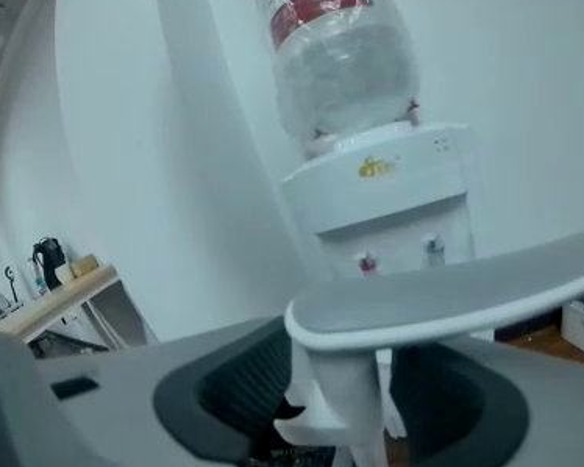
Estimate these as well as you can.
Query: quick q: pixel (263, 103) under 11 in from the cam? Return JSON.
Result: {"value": false}
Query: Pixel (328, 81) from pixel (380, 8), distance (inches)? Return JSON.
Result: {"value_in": 6.1}
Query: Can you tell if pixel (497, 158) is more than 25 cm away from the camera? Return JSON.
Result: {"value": true}
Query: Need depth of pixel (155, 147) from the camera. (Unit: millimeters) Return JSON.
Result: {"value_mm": 489}
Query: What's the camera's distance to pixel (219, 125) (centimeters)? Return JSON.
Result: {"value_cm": 53.7}
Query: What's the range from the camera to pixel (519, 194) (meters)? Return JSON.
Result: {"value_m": 0.475}
